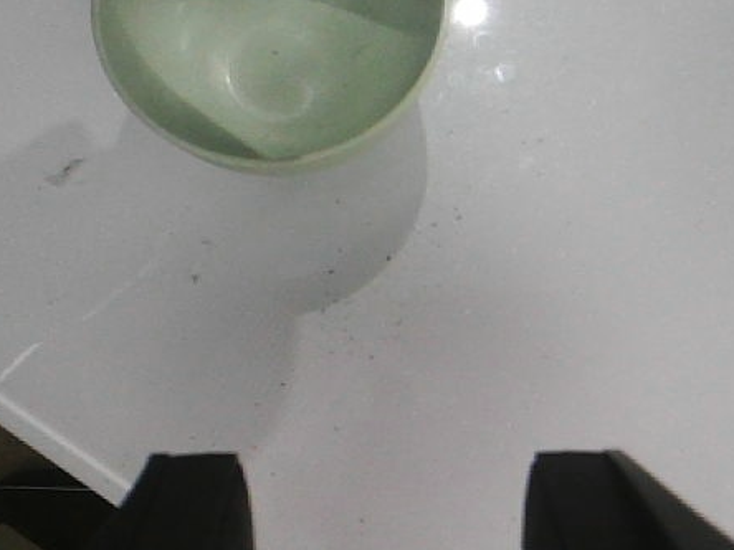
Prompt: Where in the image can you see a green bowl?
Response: [270, 33]

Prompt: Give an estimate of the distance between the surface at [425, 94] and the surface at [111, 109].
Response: Straight-line distance, the surface at [425, 94] to the surface at [111, 109]: 0.140 m.

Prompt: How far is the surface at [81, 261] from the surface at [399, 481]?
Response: The distance of the surface at [81, 261] from the surface at [399, 481] is about 0.163 m.

